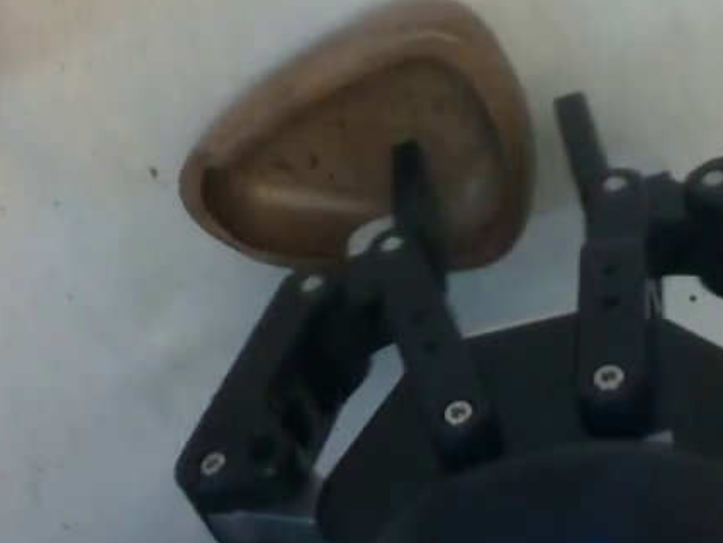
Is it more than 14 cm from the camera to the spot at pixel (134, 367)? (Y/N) Y
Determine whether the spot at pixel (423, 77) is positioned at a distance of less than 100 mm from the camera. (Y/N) N
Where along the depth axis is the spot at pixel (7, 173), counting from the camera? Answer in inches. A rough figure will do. Depth: 12 in.
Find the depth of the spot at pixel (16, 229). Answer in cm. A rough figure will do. Roughly 31 cm.
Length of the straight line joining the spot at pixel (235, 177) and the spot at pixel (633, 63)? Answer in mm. About 110 mm, straight-line.
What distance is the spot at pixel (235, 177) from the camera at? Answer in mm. Its depth is about 279 mm.
